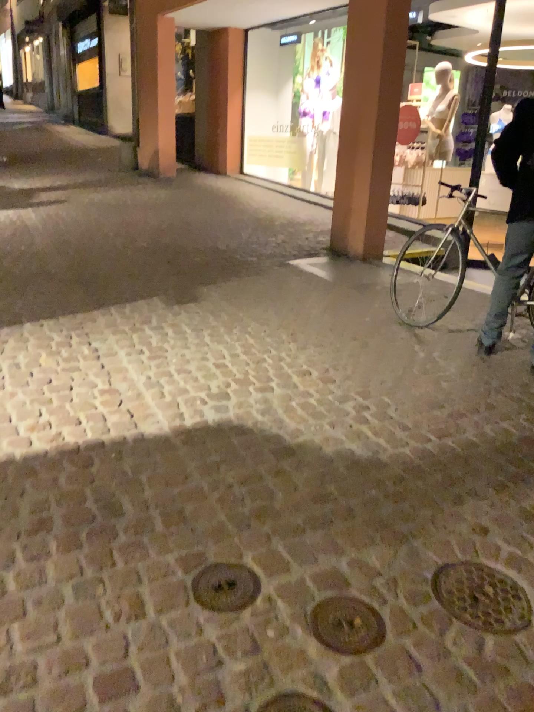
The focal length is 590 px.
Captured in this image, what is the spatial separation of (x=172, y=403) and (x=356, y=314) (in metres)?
1.77

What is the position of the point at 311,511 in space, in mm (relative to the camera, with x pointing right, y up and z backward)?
(160, -574, -2076)

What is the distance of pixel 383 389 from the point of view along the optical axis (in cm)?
304

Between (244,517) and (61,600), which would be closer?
(61,600)

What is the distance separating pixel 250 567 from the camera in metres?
1.81

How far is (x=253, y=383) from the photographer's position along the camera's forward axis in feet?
9.87

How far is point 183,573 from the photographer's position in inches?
69.7

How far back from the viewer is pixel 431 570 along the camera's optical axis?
1855 mm

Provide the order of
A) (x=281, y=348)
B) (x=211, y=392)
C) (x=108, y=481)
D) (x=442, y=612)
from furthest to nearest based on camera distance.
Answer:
(x=281, y=348) → (x=211, y=392) → (x=108, y=481) → (x=442, y=612)

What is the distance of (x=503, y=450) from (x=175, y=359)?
67.2 inches

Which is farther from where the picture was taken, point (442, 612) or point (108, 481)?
point (108, 481)

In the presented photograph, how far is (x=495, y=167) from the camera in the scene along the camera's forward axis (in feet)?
10.5

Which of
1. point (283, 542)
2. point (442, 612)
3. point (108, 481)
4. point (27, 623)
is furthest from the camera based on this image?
point (108, 481)

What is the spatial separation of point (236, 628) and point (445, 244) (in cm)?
278

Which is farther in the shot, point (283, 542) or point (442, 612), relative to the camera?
point (283, 542)

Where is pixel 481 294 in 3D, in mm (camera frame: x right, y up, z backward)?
(1396, 346, -3838)

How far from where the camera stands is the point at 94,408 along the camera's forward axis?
2.66 metres

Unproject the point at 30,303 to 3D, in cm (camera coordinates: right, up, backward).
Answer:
(-155, 30, -389)

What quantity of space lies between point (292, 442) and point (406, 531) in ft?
2.15

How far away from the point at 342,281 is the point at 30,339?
2551 mm

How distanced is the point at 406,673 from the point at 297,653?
276mm

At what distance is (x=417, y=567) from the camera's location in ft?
6.11

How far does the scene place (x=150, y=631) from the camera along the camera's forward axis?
156 cm
